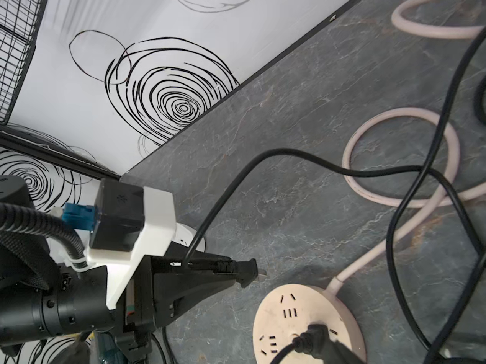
Would `dist(the ribbed black hose @ (9, 214)) > dist(the round beige socket hub @ (295, 306))` evaluate to true, with dist measured from the camera?

No.

Which direction, left or right from the camera's perspective, does the round beige socket hub @ (295, 306) travel if someone pushes it directly away from the ribbed black hose @ (9, 214)?

Right.

The arm must reach the round beige socket hub @ (295, 306), starting from the ribbed black hose @ (9, 214); which direction across the image is that, right or left?

Right.

If this were one lens of a stereo pair, which would show the smaller disparity between left and right images: the blue connector @ (78, 217) or the round beige socket hub @ (295, 306)?

The round beige socket hub.

Sweeping upward from the bottom border of the picture, would the round beige socket hub @ (295, 306) be reached before the ribbed black hose @ (9, 214)?

Yes.

